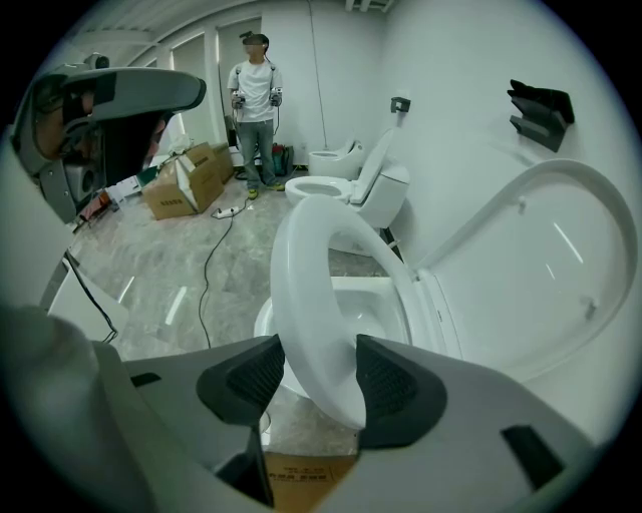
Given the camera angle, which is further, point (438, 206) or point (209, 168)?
point (209, 168)

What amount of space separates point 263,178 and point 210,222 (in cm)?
84.2

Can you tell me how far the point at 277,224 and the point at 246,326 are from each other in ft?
2.88

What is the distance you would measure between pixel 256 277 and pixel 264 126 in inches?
57.55

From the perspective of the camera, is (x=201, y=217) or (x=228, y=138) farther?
(x=228, y=138)

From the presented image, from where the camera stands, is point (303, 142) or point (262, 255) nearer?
point (262, 255)

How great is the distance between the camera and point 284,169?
2023mm

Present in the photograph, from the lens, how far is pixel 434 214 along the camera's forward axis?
69.5cm

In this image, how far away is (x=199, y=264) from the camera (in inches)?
37.83

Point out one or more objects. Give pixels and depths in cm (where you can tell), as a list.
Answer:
- bowl (376, 306): 44.8 cm
- lid (542, 271)
- person (255, 99)
- seat ring (310, 260)

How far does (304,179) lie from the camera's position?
99.7 centimetres

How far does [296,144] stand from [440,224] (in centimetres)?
228.6

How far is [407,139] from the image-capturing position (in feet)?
2.92

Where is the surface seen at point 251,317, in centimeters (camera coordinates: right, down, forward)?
(-38.7, 33.2, 76.7)

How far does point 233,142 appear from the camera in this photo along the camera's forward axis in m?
1.98

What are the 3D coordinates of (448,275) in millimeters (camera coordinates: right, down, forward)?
(384, 51, 370)

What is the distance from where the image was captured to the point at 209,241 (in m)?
1.11

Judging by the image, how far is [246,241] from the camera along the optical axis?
114.0 centimetres
